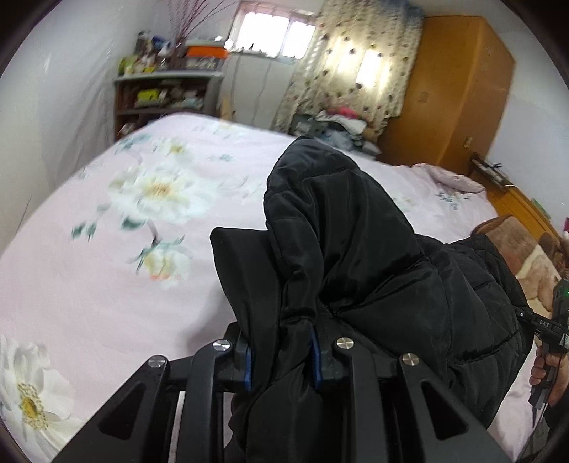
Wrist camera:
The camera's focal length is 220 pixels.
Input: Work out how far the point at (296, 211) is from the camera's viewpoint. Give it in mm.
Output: 126 mm
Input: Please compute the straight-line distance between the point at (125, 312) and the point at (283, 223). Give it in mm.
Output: 196 mm
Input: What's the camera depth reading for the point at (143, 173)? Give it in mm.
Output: 349 mm
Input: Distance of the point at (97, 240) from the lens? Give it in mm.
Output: 216 mm
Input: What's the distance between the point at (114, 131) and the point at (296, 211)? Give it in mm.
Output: 1600 mm
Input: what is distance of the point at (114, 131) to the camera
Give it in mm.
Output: 1001 mm
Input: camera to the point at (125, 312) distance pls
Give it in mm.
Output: 181 mm
